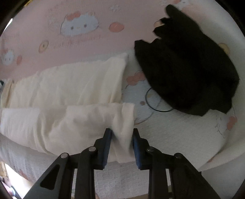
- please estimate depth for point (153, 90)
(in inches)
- 8 in
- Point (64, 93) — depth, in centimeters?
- 18 cm
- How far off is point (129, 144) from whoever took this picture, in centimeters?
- 10 cm
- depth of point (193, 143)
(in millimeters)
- 146 mm
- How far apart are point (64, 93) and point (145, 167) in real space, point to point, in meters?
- 0.21 m
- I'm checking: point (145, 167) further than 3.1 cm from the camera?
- Yep
